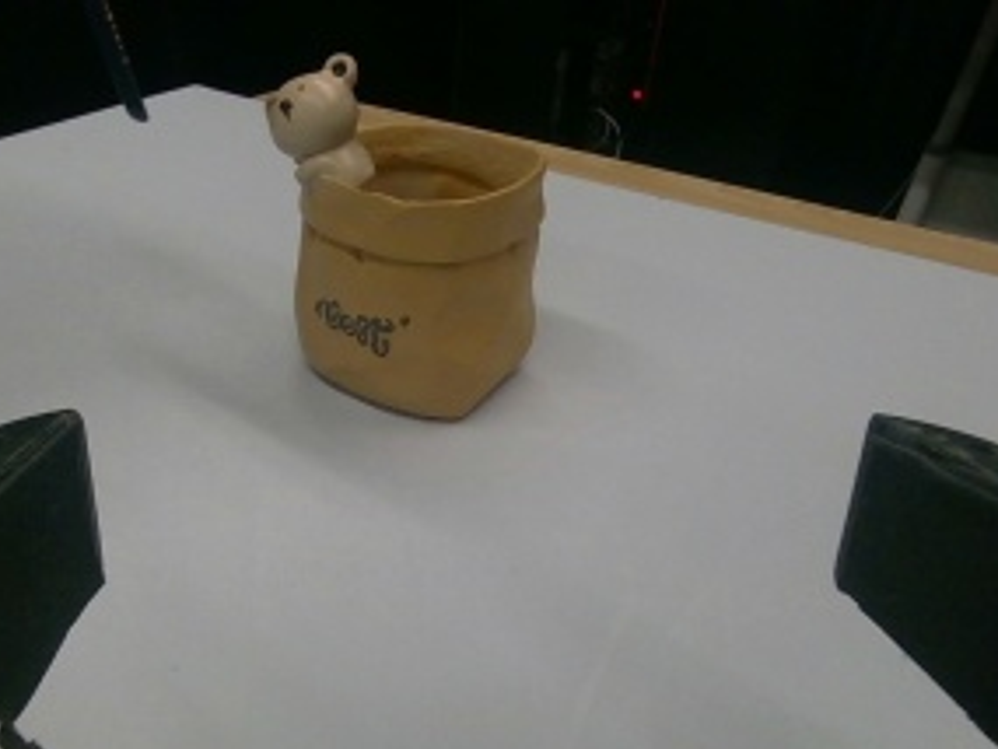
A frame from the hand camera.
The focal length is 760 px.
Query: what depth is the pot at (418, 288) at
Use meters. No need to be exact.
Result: 0.23
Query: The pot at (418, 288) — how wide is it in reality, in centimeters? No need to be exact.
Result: 7
